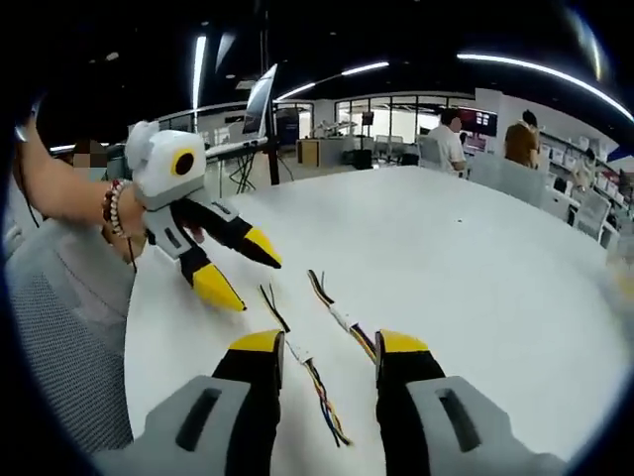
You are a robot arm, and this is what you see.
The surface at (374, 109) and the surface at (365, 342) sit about 269.4 inches from each other.
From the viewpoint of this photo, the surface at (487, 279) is 8.8 inches away.
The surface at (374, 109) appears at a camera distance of 212.3 inches.
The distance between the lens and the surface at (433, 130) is 68.7 inches.
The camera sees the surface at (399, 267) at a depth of 10.4 inches.
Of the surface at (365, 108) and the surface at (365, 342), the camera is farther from the surface at (365, 108).
